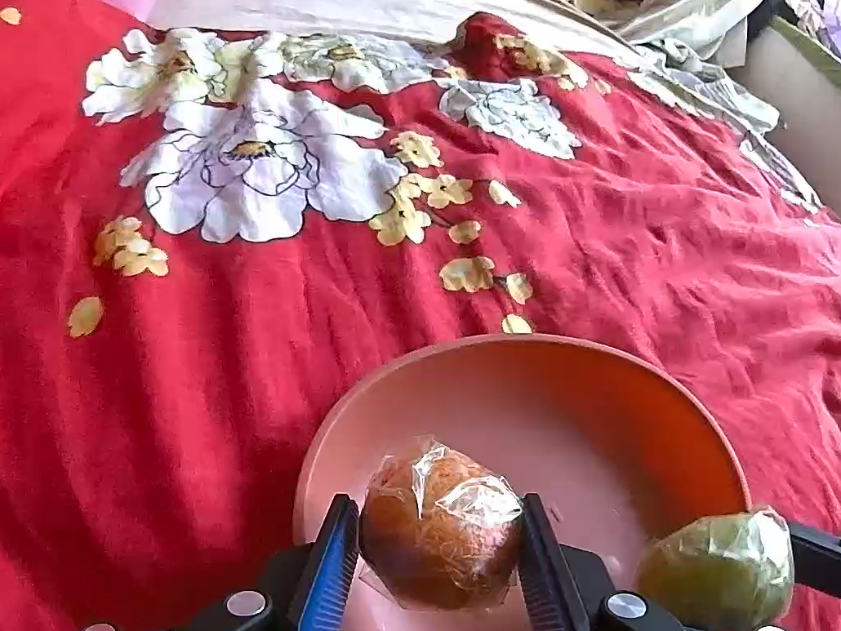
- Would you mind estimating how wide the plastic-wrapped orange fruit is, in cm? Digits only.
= 3.5
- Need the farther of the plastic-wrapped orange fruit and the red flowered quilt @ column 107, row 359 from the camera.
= red flowered quilt
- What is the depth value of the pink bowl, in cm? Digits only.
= 18.2
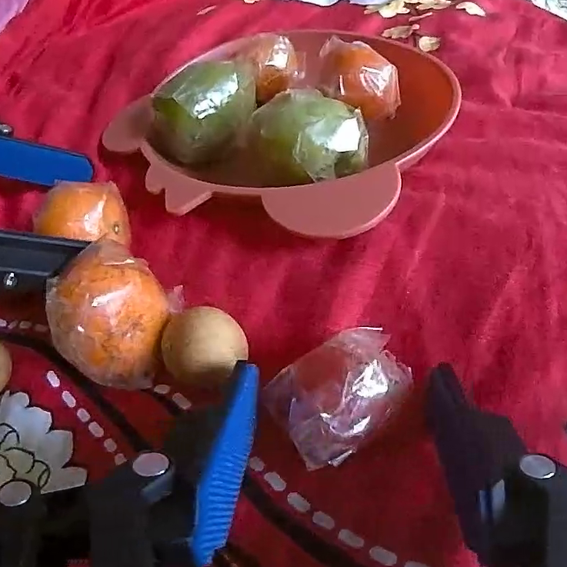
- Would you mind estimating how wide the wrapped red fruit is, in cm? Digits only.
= 3.2
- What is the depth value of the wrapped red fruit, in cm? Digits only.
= 10.3
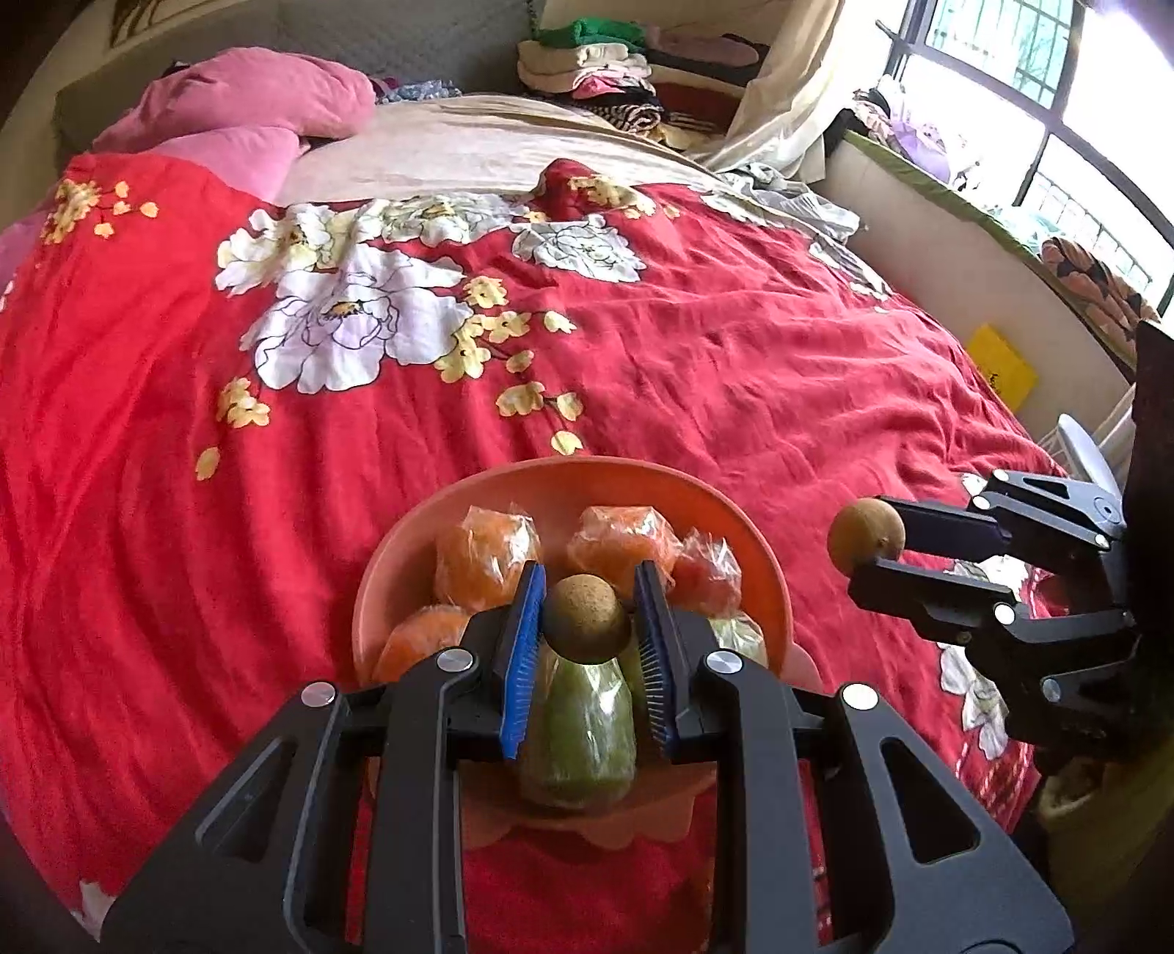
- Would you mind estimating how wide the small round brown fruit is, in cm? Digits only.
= 2.1
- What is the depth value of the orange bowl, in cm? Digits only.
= 15.0
